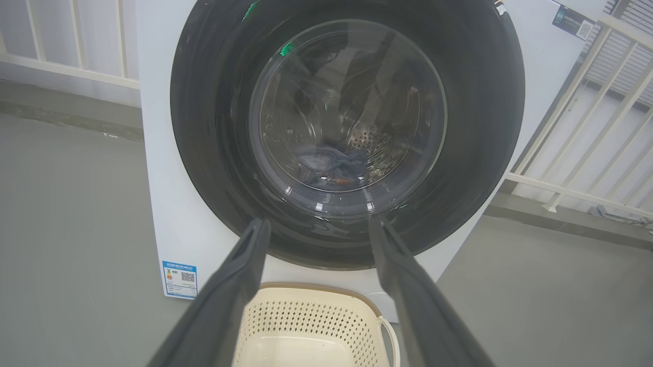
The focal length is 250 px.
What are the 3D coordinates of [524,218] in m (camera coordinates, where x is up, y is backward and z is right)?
(-0.209, -1.246, 1.009)

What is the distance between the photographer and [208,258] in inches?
18.89

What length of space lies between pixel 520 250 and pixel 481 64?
1113mm

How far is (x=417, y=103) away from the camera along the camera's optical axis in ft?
1.183

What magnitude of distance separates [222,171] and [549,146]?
1.534 m

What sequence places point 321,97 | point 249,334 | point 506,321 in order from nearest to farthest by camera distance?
point 321,97, point 249,334, point 506,321

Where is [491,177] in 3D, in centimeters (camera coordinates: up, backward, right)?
(0.1, -35.5, 23.7)

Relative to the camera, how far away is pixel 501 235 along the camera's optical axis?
1134mm

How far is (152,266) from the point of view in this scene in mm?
603

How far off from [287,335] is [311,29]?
1.886ft

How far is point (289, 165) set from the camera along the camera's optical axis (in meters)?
0.415

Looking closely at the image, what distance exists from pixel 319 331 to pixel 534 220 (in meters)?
1.288

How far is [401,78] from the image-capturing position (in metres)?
0.348

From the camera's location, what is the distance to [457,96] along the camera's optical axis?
32.5 centimetres

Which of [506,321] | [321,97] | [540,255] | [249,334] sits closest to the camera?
[321,97]

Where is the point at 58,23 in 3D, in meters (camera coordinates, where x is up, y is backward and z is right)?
(0.572, -0.847, -0.988)

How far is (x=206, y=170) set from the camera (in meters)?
0.356

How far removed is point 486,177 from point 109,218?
93.0cm

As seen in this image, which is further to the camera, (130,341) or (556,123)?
(556,123)

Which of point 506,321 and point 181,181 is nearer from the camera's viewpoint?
point 181,181

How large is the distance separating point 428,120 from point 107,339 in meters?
0.686

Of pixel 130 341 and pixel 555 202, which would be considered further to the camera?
pixel 555 202

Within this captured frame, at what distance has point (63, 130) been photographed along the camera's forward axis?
1.011m
